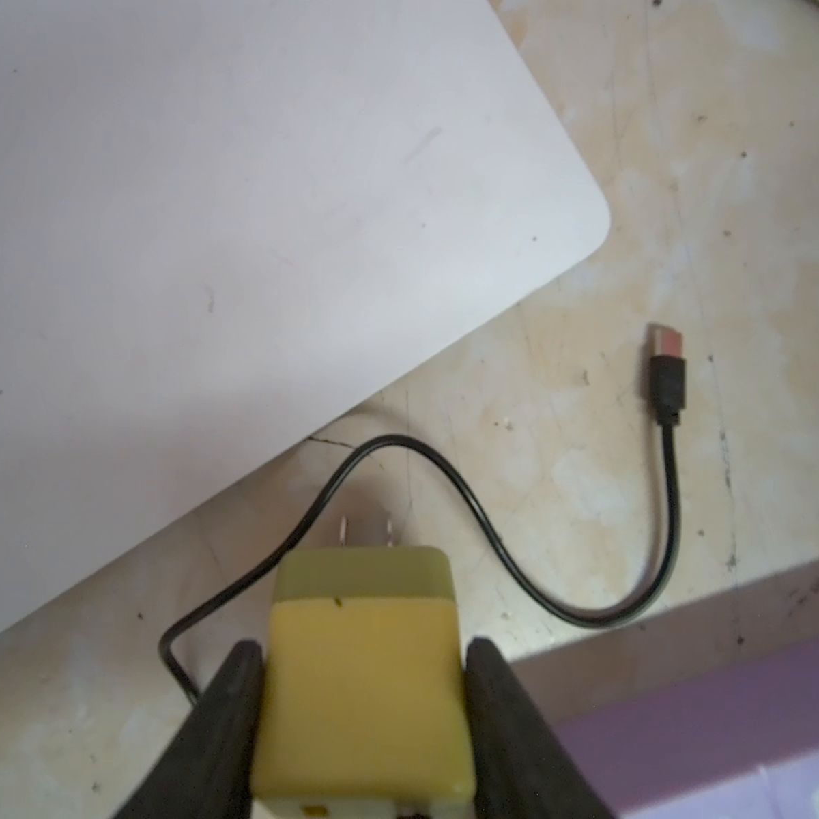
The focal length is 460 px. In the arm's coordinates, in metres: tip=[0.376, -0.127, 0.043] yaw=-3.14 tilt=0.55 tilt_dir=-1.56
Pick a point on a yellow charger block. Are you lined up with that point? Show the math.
Yellow charger block: at (364, 740)
Going straight down, the gripper lands at: (358, 665)
Gap right in the image: about 0.001 m
Gap up in the image: about -0.006 m
Image right, in the arm's axes = (cos(yaw), sin(yaw)) = (cos(-3.14), sin(-3.14)) = (-1.000, -0.002)
Image up, in the arm's axes = (-sin(yaw), cos(yaw)) = (0.002, -1.000)
Move = gap right * image right + gap up * image up = 0.001 * (-1.000, -0.002) + (-0.006) * (0.002, -1.000) = (-0.001, 0.006) m
Goal = tip + move = (0.376, -0.127) + (-0.001, 0.006) = (0.375, -0.121) m
Length of the move = sqrt((-0.001)^2 + 0.006^2) = 0.006 m
Lined up (within 0.02 m)? 0.006 < 0.02, so yes
